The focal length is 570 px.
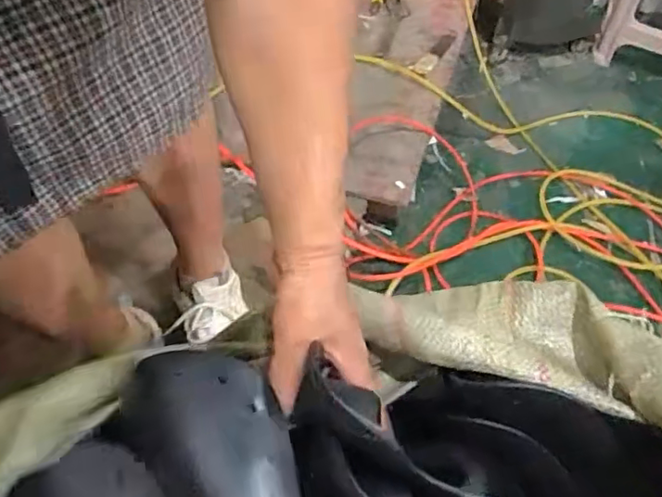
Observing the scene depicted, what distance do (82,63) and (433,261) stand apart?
709 millimetres

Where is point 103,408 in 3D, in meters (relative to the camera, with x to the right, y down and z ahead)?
(-0.125, 0.088, 0.363)

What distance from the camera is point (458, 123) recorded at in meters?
1.34

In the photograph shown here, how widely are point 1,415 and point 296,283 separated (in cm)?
16.4

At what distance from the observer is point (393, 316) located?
416 mm

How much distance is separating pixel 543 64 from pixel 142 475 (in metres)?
1.60

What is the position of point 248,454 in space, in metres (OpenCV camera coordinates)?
(-0.043, 0.113, 0.349)

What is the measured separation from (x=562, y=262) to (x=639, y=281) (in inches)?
5.86

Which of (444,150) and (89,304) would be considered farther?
(444,150)

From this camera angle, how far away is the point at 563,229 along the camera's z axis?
1.14m

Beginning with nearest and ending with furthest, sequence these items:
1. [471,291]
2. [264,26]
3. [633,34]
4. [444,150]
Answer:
1. [264,26]
2. [471,291]
3. [444,150]
4. [633,34]

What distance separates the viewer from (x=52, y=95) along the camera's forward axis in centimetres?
49.4

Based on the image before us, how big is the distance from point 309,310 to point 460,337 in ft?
0.34

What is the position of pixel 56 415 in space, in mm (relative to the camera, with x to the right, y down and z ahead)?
(-145, 87, 351)

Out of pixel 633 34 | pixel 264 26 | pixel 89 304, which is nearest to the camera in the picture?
pixel 264 26

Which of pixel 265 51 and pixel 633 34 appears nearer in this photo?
pixel 265 51

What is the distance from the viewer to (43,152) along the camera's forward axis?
0.52 metres

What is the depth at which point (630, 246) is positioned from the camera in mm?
1085

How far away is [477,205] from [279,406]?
35.99 inches

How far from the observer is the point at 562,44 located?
5.226 ft

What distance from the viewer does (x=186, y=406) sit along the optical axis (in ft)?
1.19

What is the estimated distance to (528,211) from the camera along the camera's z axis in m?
1.19

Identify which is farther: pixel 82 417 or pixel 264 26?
pixel 82 417
